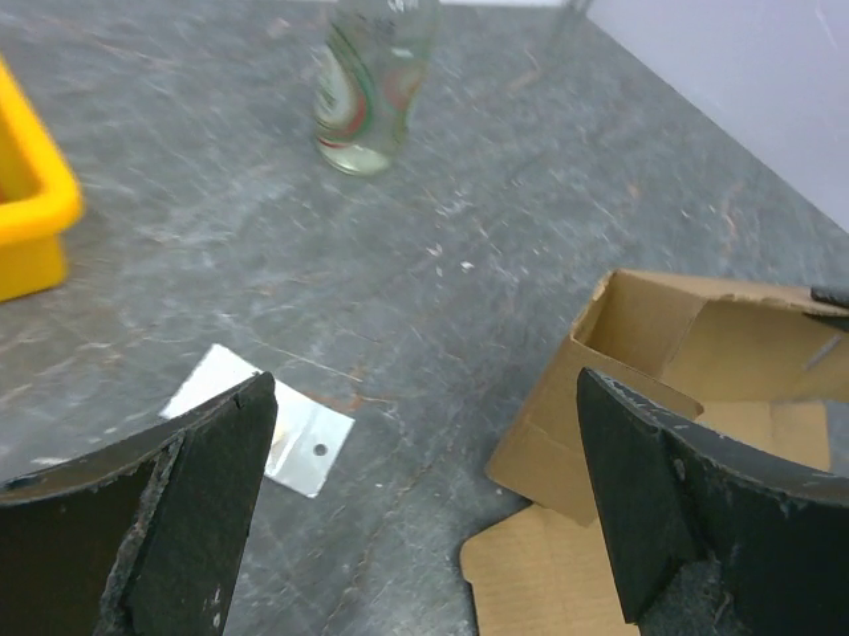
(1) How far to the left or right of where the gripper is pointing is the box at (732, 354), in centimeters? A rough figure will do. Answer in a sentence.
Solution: The off-center distance of the box at (732, 354) from the gripper centerline is 16cm right.
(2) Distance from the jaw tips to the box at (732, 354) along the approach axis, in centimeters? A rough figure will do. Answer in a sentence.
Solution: In the pointing direction, the distance still to close between the jaws and the box at (732, 354) is 8cm.
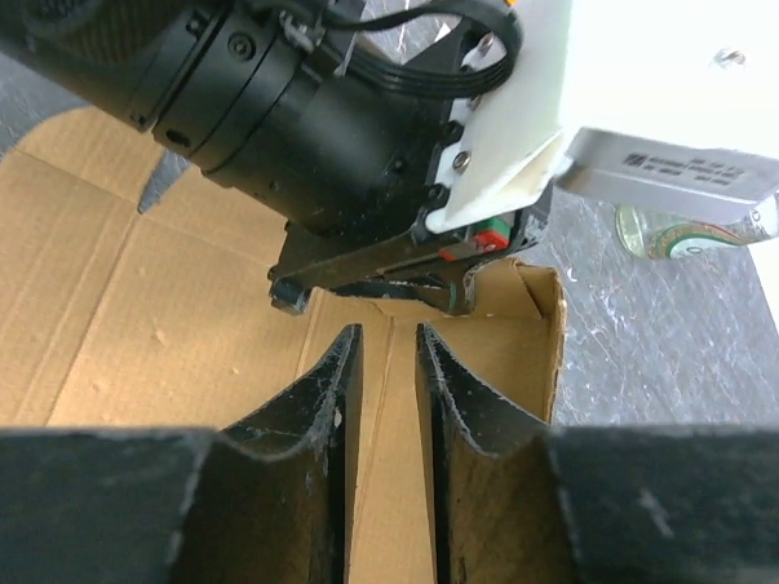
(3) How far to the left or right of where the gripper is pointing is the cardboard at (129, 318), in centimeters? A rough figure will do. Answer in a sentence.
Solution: The off-center distance of the cardboard at (129, 318) from the gripper centerline is 11cm left.
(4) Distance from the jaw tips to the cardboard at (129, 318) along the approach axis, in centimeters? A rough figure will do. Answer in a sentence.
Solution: In the pointing direction, the distance still to close between the jaws and the cardboard at (129, 318) is 4cm.
